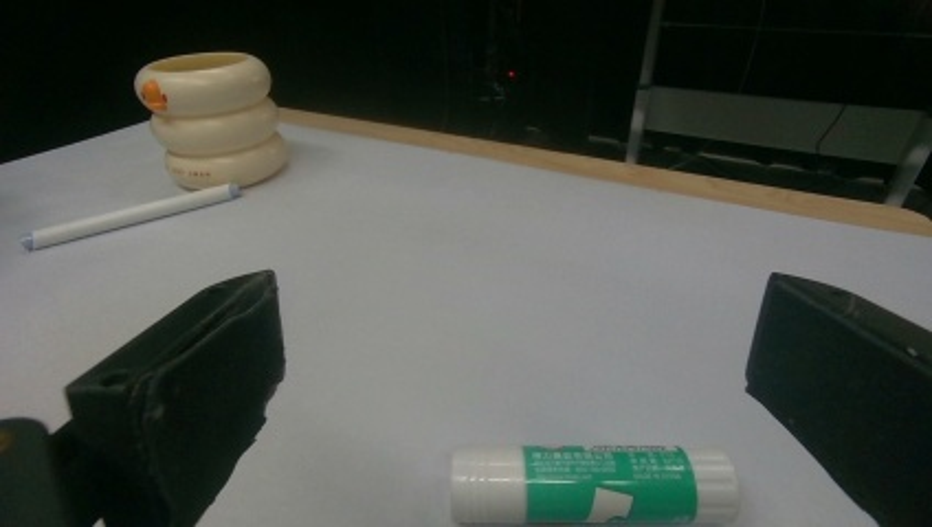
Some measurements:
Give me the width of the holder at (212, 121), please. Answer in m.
0.098 meters
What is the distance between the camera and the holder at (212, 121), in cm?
37.8 centimeters
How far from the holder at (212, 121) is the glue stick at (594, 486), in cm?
37.7 centimeters
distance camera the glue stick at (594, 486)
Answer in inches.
6.3 inches
